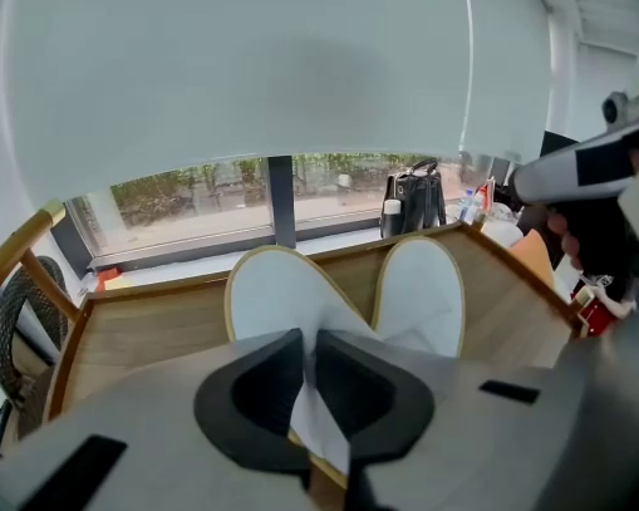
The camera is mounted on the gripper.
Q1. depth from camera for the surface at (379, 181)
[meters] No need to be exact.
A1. About 0.99 meters

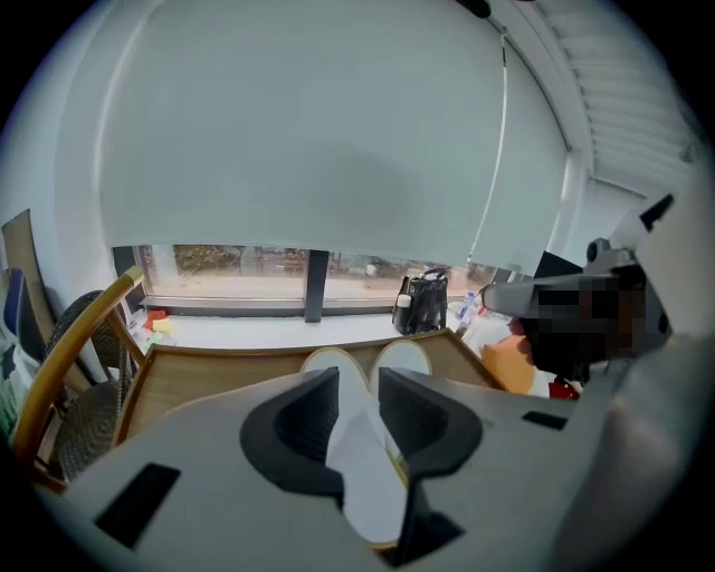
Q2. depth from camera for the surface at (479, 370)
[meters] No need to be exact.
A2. About 0.30 meters

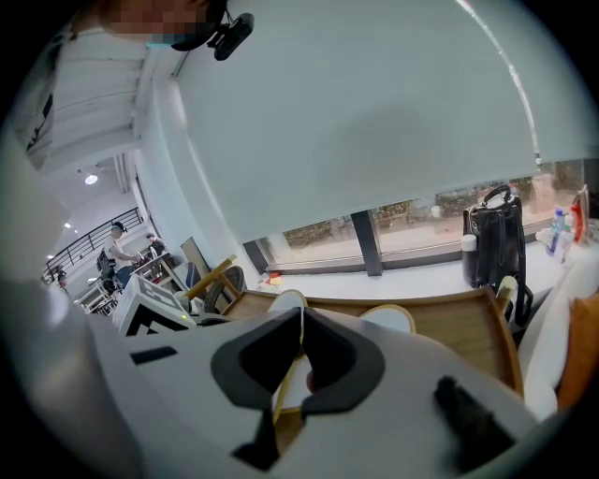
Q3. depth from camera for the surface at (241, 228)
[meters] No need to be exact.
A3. About 0.96 meters

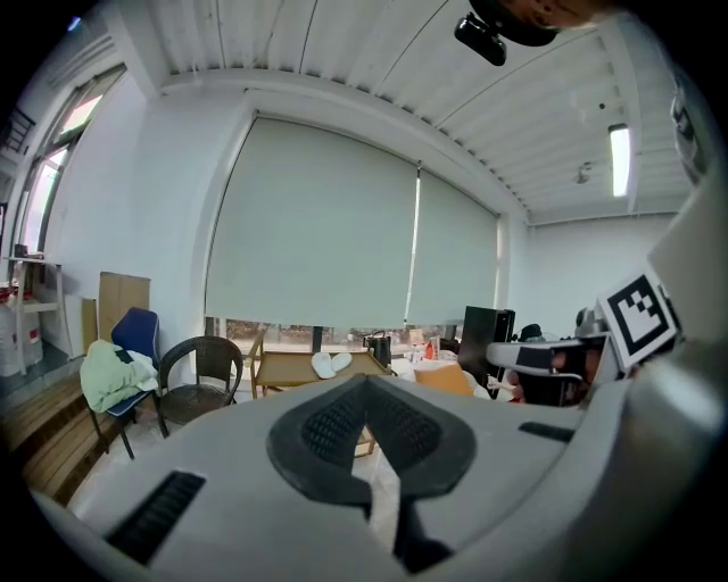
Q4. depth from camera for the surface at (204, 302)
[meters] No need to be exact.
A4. About 1.02 meters

